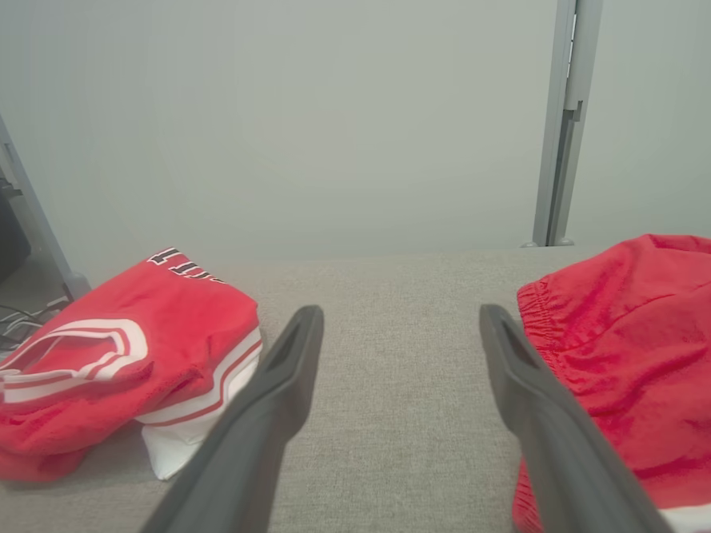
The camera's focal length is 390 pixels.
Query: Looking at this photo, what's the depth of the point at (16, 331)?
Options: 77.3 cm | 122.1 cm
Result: 122.1 cm
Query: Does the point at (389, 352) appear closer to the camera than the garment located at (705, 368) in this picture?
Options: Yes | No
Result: No
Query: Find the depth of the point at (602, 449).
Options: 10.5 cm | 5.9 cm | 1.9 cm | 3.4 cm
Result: 5.9 cm
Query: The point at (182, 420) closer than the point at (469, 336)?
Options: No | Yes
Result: Yes
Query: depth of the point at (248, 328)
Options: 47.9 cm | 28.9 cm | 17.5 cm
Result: 28.9 cm
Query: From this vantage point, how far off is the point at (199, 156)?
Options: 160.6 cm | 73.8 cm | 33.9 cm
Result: 73.8 cm
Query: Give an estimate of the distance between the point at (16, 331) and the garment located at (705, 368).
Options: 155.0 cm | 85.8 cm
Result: 155.0 cm
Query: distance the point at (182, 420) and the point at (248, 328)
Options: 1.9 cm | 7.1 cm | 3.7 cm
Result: 7.1 cm
